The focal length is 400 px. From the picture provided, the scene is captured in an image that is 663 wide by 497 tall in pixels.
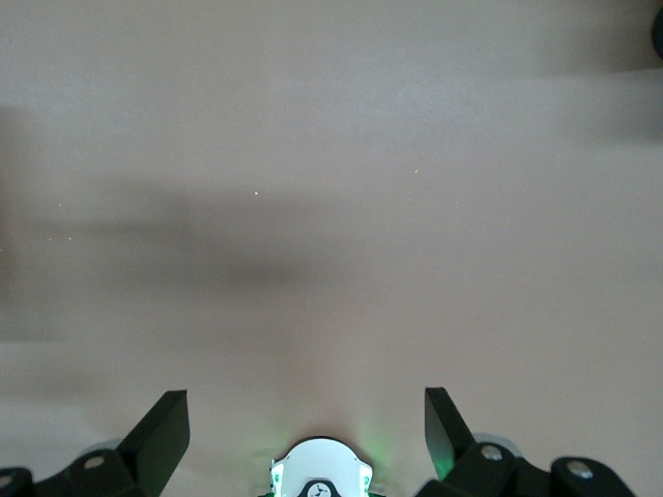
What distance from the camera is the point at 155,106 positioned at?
23.13 inches

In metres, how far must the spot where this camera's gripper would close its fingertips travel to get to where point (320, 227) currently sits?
0.48

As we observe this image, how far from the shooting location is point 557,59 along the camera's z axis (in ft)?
1.83

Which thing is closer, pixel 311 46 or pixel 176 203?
pixel 311 46

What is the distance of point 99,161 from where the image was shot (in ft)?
2.00

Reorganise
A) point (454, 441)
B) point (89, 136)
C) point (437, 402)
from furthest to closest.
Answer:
point (89, 136) → point (437, 402) → point (454, 441)

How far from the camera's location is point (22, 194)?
2.056 ft

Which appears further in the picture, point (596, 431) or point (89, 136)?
point (596, 431)

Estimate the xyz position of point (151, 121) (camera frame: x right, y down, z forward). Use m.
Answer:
(-0.272, -0.192, 0.594)

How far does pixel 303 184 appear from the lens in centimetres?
61.4

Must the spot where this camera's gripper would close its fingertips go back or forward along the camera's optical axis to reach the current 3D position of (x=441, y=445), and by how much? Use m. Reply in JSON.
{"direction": "back", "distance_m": 0.038}

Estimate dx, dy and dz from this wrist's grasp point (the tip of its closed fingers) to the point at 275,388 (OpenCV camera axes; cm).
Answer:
(-9.5, 18.8, 55.0)

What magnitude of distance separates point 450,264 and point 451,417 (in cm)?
54.0

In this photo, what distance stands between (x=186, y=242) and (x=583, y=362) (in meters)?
0.70

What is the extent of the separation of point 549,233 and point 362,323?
331 mm

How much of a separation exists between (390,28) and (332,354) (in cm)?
51.5

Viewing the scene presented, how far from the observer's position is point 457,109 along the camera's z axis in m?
0.58

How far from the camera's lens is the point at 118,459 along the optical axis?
106 millimetres

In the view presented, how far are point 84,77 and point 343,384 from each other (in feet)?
2.08

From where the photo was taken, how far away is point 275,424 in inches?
28.91

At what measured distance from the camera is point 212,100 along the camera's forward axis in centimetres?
58.4

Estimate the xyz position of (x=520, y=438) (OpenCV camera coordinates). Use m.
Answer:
(0.344, 0.347, 0.732)

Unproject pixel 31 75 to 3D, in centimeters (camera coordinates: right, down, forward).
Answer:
(-44.1, -25.5, 57.9)

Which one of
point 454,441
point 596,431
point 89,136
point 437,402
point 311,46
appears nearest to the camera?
point 454,441

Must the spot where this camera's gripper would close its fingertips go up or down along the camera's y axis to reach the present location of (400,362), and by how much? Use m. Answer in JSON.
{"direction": "down", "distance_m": 0.136}

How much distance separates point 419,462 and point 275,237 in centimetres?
50.4

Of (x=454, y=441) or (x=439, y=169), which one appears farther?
(x=439, y=169)
